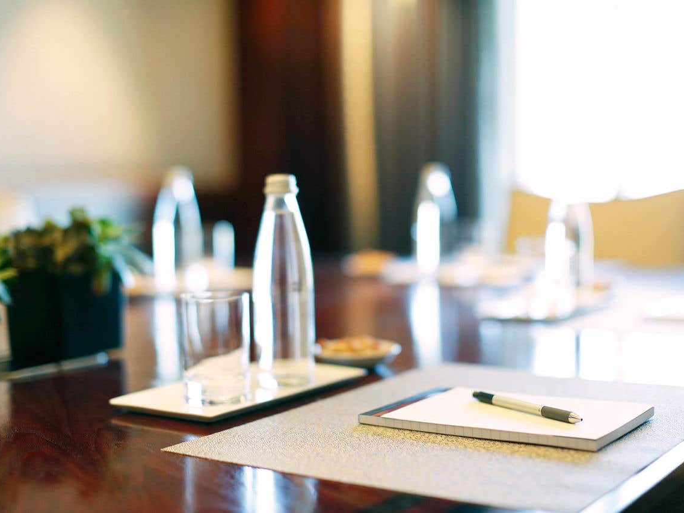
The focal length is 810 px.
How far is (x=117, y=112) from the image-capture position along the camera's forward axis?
14.4ft

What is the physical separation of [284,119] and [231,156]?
449 mm

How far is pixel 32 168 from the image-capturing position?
3936mm

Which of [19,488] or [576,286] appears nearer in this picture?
[19,488]

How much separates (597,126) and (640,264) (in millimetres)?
1490

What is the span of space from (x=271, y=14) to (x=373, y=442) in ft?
15.0

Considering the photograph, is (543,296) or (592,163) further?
(592,163)

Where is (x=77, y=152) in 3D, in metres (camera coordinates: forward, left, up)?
(4.16, 1.36, 0.54)

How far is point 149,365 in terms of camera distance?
3.68 ft

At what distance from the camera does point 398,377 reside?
1.00 m

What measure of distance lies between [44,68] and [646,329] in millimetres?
3485

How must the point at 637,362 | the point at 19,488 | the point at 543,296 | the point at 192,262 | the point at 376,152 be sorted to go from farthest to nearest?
the point at 376,152, the point at 192,262, the point at 543,296, the point at 637,362, the point at 19,488

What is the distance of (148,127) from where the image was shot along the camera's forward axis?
4.61 meters

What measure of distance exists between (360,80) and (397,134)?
1.39 ft

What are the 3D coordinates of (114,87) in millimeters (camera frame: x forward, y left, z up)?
(4382, 1236, 916)

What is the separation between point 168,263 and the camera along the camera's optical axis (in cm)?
199

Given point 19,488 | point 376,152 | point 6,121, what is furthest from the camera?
point 376,152

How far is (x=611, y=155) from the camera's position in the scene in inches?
158

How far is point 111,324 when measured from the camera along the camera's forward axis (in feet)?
3.90

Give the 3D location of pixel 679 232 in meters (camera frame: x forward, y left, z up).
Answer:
(2.66, -1.10, 0.08)

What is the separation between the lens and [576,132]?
13.5 ft

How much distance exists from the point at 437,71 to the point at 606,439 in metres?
3.81

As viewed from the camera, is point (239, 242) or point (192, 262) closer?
point (192, 262)
